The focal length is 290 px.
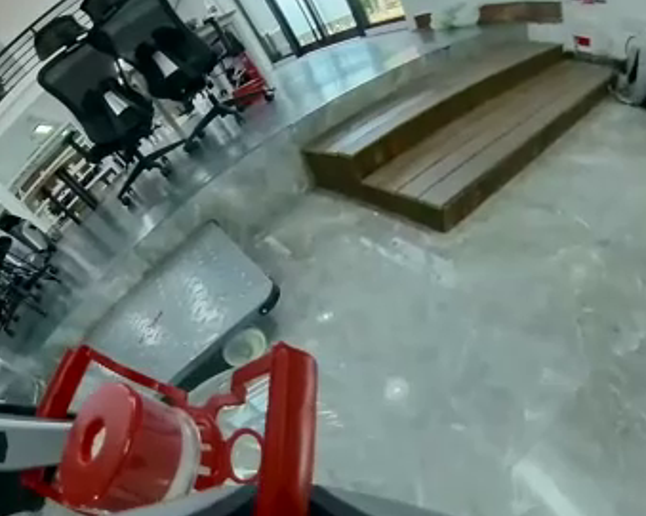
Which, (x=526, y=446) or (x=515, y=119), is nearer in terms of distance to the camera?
(x=526, y=446)

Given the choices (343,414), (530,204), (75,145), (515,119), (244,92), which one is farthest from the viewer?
(244,92)

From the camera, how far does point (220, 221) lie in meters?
1.167

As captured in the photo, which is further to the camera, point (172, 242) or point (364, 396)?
point (172, 242)

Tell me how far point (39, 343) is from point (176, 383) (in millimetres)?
1001

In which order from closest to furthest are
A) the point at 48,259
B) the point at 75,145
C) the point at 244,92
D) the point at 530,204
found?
the point at 530,204
the point at 75,145
the point at 244,92
the point at 48,259

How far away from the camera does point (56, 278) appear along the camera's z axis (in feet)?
4.678

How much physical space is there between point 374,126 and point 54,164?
681.8cm

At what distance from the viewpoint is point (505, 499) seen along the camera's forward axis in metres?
0.333

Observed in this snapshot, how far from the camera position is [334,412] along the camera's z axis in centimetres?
56.6

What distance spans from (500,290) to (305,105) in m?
1.179

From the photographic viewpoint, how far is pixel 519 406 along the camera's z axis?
17.45 inches

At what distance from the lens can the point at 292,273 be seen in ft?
3.212

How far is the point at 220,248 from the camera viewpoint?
903mm

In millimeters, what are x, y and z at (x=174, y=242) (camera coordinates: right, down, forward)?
(-588, -84, 1084)

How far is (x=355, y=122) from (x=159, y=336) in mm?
1098

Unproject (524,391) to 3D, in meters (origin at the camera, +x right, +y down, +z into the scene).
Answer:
(0.398, 0.227, 0.460)

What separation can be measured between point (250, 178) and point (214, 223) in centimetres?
24.6

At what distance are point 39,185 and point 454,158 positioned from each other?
6961 mm

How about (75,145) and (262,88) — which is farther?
(262,88)

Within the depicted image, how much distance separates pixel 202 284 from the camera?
78.8cm

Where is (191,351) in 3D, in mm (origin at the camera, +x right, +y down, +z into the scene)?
(-311, 210, 606)

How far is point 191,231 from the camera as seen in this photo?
43.67 inches
